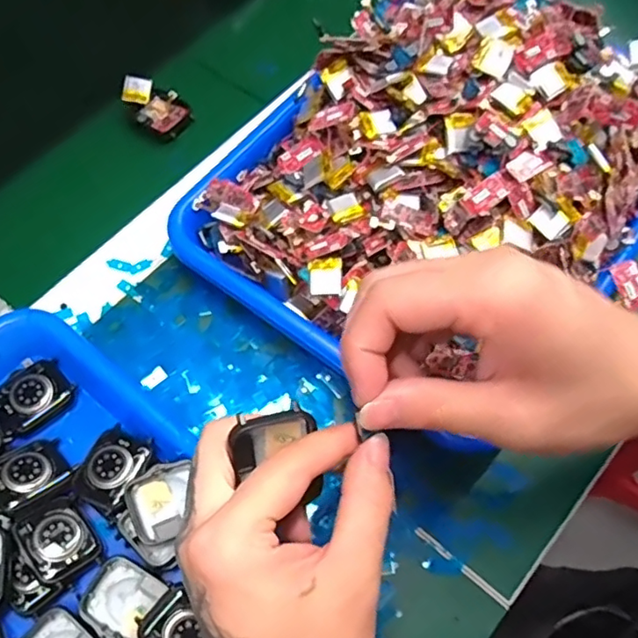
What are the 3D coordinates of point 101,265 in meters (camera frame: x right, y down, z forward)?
(-0.150, -0.035, 0.389)

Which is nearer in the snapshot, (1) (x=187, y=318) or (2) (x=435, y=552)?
(2) (x=435, y=552)

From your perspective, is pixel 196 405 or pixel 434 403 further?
pixel 196 405

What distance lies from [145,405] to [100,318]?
0.279ft

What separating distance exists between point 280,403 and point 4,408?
0.16 m

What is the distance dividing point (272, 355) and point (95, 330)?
11.6cm

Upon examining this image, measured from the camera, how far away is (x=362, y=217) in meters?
0.36

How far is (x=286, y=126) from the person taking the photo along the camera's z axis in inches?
16.39

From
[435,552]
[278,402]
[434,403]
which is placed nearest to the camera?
[434,403]

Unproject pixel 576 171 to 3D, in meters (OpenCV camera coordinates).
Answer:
(0.146, -0.082, 0.356)

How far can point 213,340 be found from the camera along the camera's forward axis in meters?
0.37

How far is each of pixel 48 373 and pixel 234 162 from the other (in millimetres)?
183

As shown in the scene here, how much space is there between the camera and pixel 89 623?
0.885ft

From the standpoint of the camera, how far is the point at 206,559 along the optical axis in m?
0.18

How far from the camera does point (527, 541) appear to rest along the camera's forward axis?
0.32m

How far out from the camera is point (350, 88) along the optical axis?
0.39 metres

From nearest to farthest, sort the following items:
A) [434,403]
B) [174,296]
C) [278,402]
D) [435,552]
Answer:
1. [434,403]
2. [435,552]
3. [278,402]
4. [174,296]

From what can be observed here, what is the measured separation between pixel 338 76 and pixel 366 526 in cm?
29.8

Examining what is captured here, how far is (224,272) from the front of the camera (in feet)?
1.17

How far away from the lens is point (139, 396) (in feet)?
1.04

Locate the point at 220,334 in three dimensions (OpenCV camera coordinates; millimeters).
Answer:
(-66, 11, 372)

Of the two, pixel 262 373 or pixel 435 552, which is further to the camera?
pixel 262 373

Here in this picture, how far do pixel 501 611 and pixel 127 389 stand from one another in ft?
0.79
